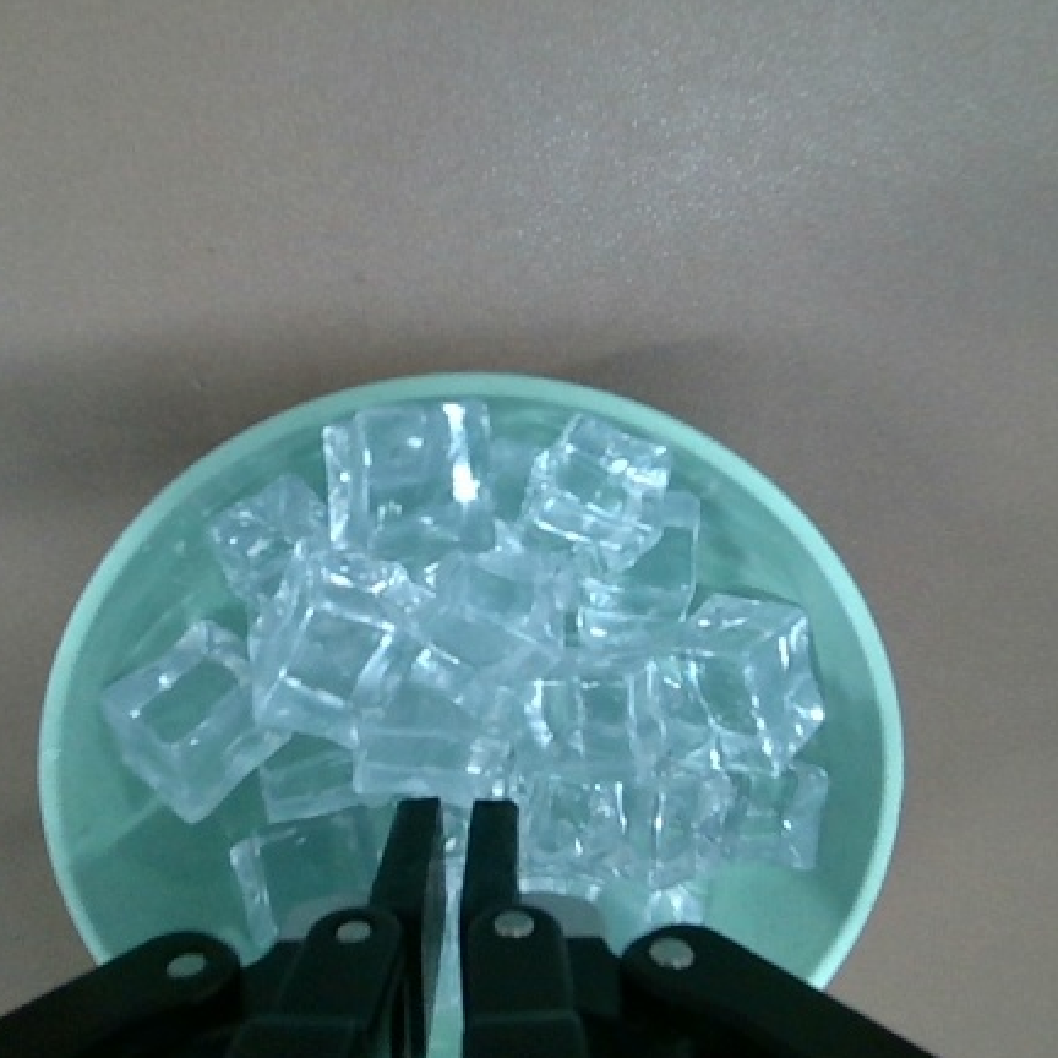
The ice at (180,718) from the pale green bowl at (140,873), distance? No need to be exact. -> 1 inch
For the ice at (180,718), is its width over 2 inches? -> no
